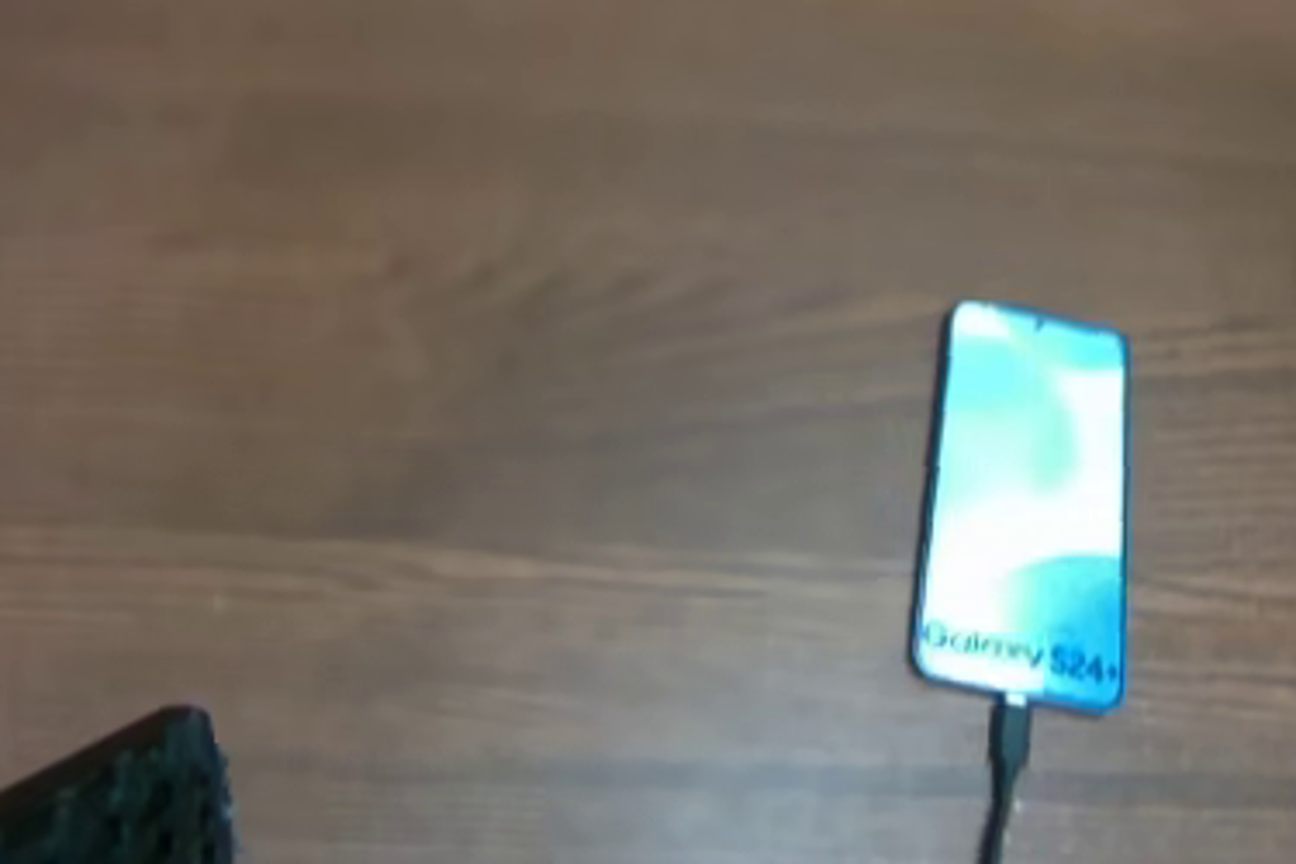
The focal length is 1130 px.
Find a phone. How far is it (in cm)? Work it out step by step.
Location: (1024, 530)
Opposite edges: (930, 495), (1123, 515)
Size in pixels = √((1123 − 930)² + (515 − 495)²) = 194 px
Real size ≈ 7.4 cm
Distance = focal length × real size ÷ size in pixels = 1130 × 7.4 ÷ 194 = 43.1 cm
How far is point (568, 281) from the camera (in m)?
0.453
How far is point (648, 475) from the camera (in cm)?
41.5
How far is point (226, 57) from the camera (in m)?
0.490
